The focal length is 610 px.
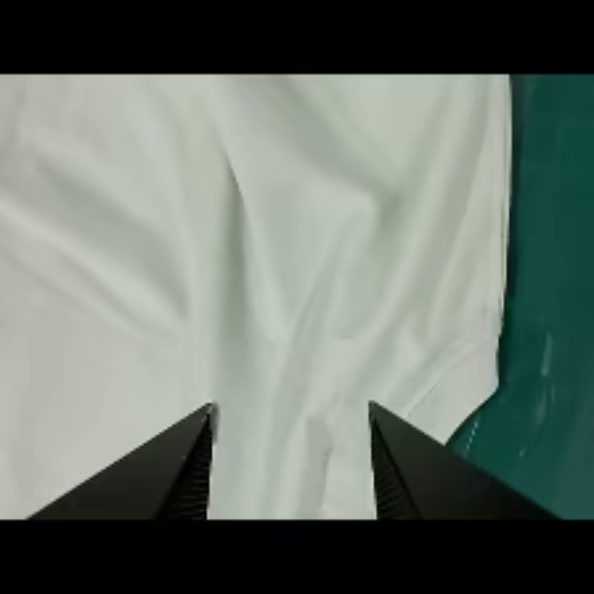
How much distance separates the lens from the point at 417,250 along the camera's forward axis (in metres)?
0.312

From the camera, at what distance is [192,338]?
0.358 metres

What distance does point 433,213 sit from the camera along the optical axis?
307 millimetres

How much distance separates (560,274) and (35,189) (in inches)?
11.98

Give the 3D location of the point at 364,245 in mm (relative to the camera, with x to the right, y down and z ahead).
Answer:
(56, -45, 320)

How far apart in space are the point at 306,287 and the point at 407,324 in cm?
5.7

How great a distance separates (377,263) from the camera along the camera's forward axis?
0.319m

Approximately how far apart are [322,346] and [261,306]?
41mm

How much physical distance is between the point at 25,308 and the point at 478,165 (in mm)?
285

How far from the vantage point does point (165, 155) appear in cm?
35.0

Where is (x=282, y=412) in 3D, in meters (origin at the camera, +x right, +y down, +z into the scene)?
(0.014, 0.047, 0.345)

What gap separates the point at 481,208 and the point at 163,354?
0.638ft

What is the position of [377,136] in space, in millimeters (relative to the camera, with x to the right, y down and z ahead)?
(61, -99, 311)

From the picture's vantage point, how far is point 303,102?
32.1cm

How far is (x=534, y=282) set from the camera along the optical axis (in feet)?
0.970

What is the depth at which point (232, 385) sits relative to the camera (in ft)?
1.160

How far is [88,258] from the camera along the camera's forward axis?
14.76 inches

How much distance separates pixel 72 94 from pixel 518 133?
250 millimetres
